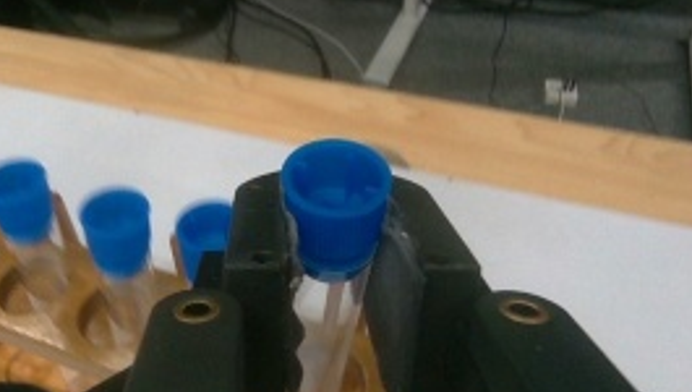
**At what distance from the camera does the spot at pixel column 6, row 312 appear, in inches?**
6.0

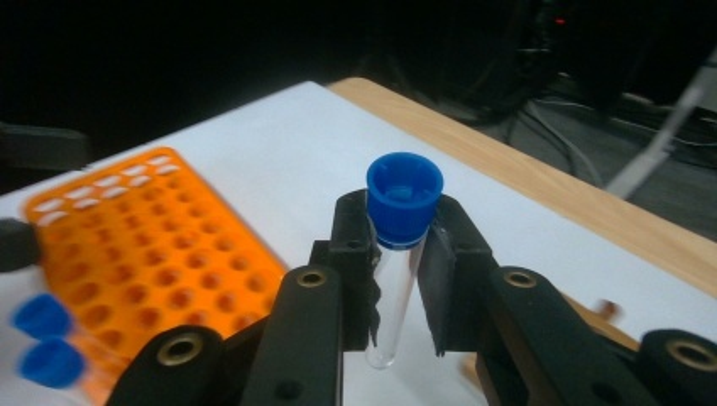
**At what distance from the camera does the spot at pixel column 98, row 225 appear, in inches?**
10.9

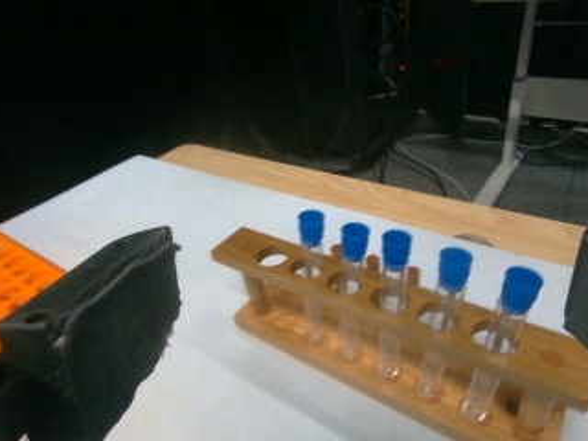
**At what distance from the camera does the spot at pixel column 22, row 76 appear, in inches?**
42.3

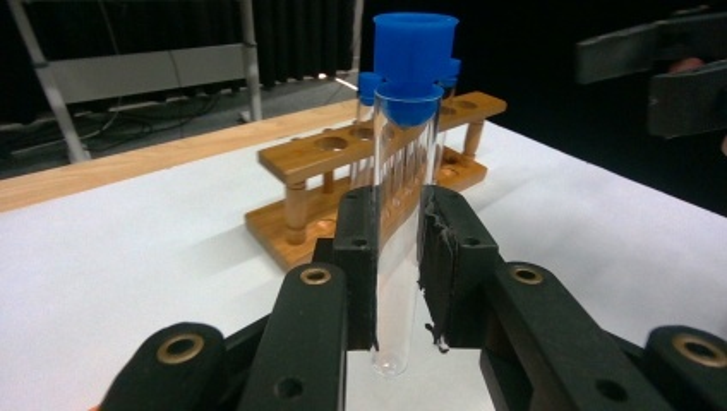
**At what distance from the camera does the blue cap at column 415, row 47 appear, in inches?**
2.2

